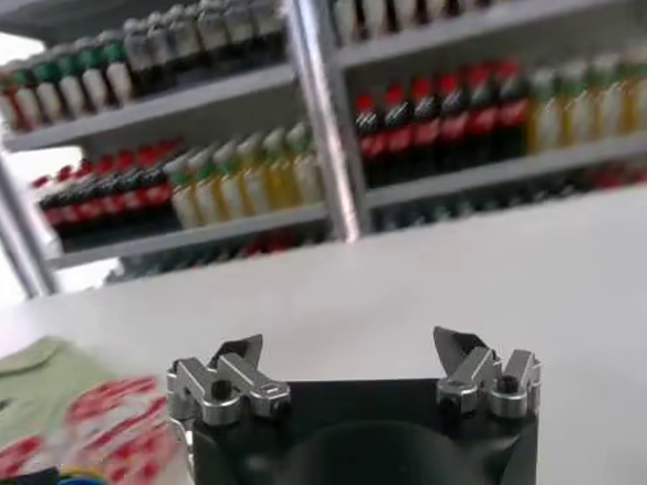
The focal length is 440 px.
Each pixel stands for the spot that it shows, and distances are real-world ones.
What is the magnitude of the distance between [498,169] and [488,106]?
6.17 inches

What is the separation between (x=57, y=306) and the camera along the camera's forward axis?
27.83 inches

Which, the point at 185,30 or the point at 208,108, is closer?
the point at 185,30

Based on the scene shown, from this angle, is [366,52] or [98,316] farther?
[366,52]

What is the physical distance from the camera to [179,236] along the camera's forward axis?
4.135 ft

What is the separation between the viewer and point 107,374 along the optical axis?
45.8 cm

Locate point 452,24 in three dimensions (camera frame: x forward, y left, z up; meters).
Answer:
(1.003, -0.300, 0.505)

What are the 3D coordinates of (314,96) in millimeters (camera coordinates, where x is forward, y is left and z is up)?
(990, 20, 328)

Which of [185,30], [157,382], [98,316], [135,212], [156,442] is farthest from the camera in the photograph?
[135,212]

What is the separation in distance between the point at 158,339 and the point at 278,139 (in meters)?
0.77

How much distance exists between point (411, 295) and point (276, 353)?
153mm

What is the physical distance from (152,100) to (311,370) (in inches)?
39.94

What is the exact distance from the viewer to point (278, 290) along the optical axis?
55.3cm

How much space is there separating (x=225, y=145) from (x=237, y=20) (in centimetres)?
32.5

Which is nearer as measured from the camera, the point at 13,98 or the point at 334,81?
the point at 334,81

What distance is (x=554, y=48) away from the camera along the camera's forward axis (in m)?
1.27

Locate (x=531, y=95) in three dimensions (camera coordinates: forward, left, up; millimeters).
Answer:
(1048, -509, 359)

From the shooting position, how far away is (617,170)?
1.16 meters

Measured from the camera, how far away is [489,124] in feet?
3.50

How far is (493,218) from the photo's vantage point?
602 millimetres

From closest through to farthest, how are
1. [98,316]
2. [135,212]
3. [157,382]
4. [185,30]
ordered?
[157,382] < [98,316] < [185,30] < [135,212]

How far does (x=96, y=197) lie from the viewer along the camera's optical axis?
1.28 meters

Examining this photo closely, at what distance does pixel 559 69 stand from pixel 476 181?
33.2cm
